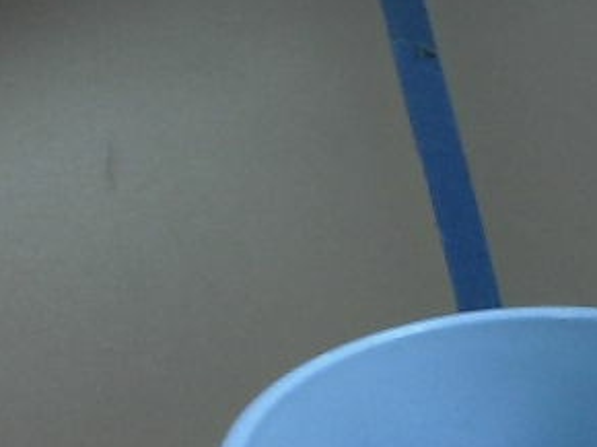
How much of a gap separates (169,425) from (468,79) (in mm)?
101

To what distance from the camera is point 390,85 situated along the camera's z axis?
8.42 inches

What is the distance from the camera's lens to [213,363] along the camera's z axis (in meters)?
0.217

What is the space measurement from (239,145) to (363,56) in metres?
0.034

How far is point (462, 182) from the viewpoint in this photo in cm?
21.2

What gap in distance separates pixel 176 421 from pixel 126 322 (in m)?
0.024

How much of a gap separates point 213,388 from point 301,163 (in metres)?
0.053

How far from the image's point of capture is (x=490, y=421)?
0.213 metres

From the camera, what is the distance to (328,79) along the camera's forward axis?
0.707ft

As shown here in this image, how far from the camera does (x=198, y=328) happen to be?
0.217 m

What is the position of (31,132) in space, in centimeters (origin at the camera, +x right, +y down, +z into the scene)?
(-5.8, -2.0, 22.3)

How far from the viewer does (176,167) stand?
0.219 m

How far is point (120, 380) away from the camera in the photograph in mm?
219

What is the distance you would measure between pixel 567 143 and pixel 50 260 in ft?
0.386

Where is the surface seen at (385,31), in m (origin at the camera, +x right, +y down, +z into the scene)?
(0.020, -0.043, 0.214)

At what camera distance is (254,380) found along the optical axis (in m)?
0.215

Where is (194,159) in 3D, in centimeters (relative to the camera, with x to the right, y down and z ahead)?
(-2.3, -1.4, 21.8)

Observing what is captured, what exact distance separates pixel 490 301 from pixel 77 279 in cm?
9.1
